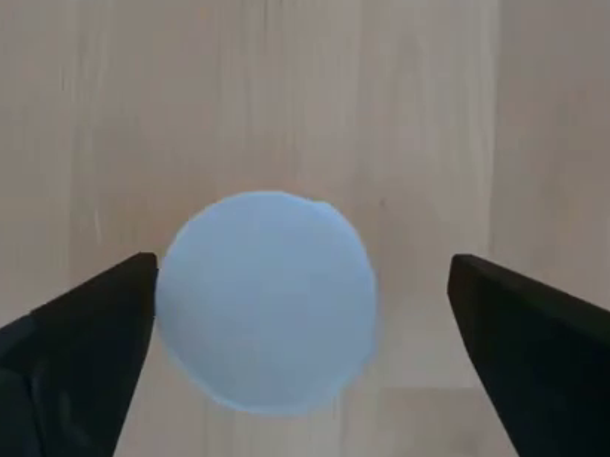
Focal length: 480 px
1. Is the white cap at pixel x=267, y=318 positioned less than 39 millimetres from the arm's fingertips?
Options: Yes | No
Yes
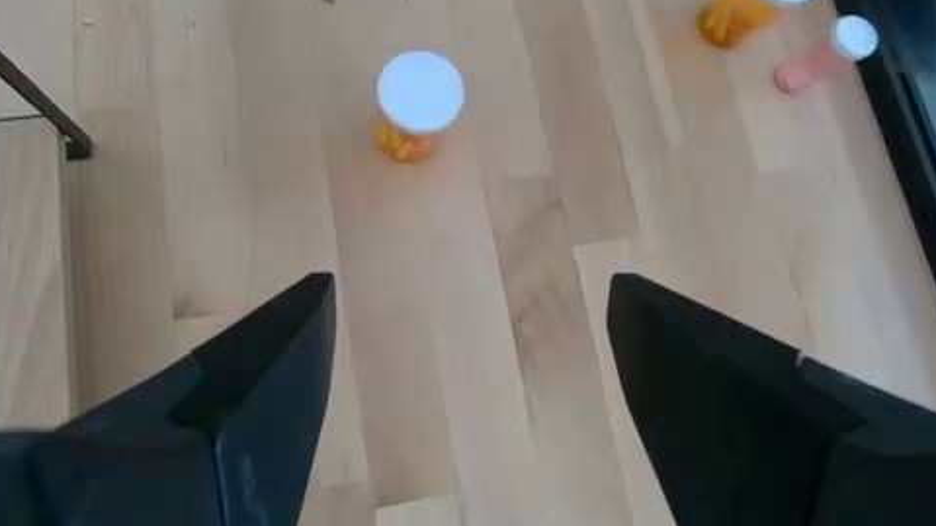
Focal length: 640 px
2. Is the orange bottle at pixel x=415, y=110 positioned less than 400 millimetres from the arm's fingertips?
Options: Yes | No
Yes
